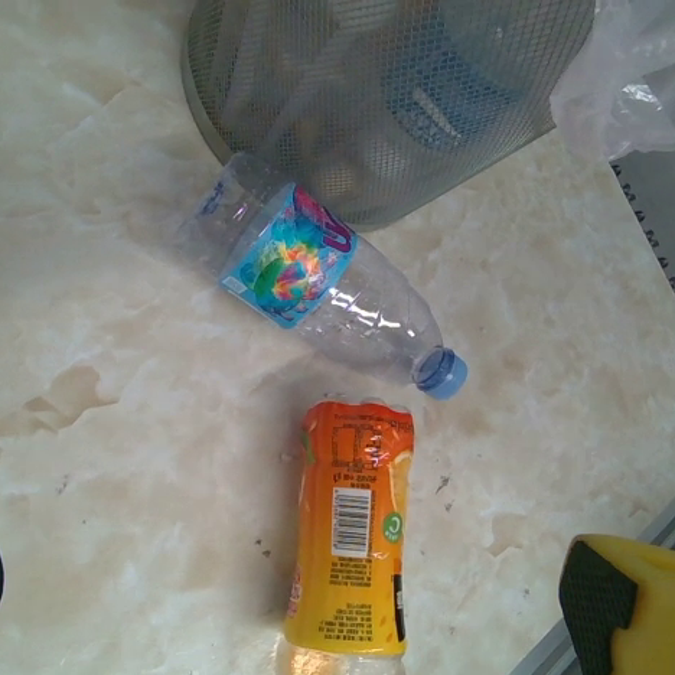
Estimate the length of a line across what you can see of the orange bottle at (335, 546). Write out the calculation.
True size ≈ 5.3 cm
Endpoints: (299, 545), (403, 549)
Size in the image = √((403 - 299)² + (549 - 545)²) = 104 px
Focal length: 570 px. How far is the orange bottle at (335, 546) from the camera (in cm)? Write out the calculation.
Distance = focal length · true size / size in the image = 570 · 5.3 / 104 = 29.0 cm
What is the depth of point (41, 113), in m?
0.327
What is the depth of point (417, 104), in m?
0.272
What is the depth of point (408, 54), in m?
0.252
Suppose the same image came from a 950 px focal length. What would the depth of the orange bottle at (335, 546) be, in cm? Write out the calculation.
Distance = focal length · true size / size in the image = 950 · 5.3 / 104 = 48.4 cm
